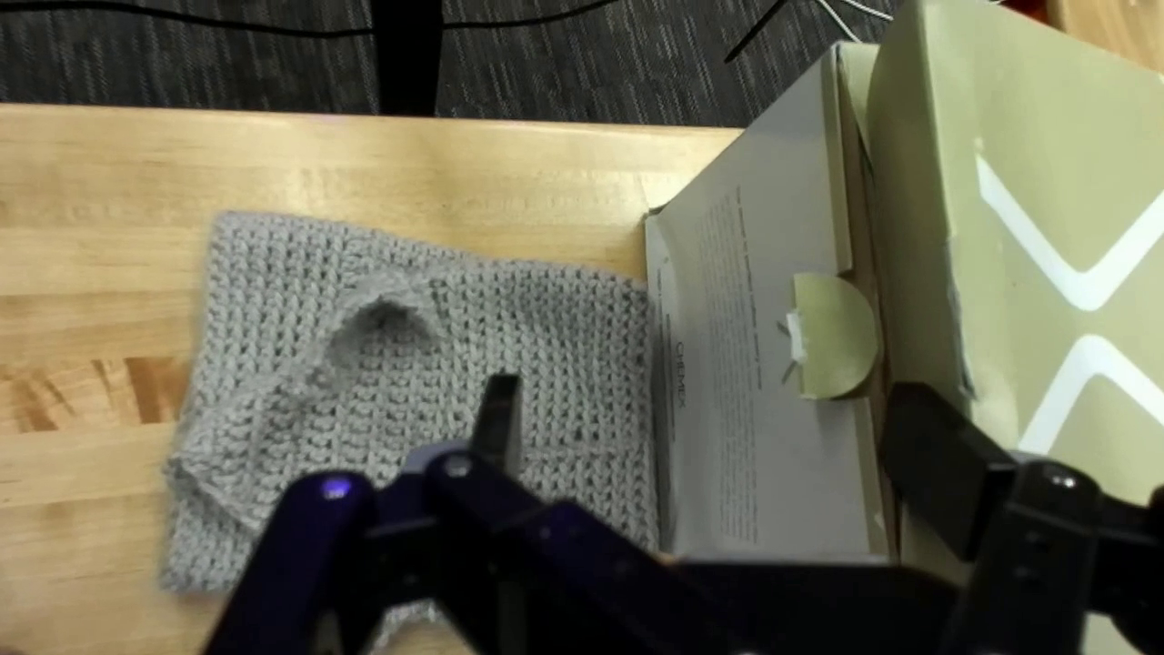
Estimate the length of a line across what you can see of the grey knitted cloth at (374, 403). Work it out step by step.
True size ≈ 18.2 cm
Edge pixels: (185, 403), (650, 403)
Size in pixels = 650 − 185 = 465 px
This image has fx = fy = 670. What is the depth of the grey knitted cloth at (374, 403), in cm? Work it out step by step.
Depth = focal length × true size / size in pixels = 670 × 18.2 / 465 = 26.2 cm
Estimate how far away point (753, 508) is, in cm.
20.6
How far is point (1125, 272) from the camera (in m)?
0.174
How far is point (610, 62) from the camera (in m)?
1.356
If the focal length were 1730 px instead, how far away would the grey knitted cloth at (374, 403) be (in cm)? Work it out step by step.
Depth = focal length × true size / size in pixels = 1730 × 18.2 / 465 = 67.7 cm
